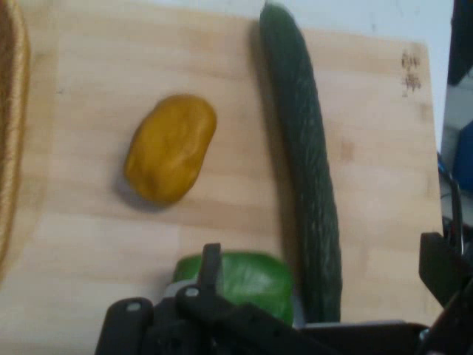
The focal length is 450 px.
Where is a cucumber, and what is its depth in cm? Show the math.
Position in the image: (286, 55)
Endpoints: (289, 164), (327, 158)
Size in the image = sqrt((327 - 289)**2 + (164 - 158)**2) = 38 px
Real size ~ 3.2 cm
Distance = focal length * real size / size in the image = 450 * 3.2 / 38 = 37.9 cm
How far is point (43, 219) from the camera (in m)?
0.352
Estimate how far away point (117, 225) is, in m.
0.357
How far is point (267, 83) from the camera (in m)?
0.415
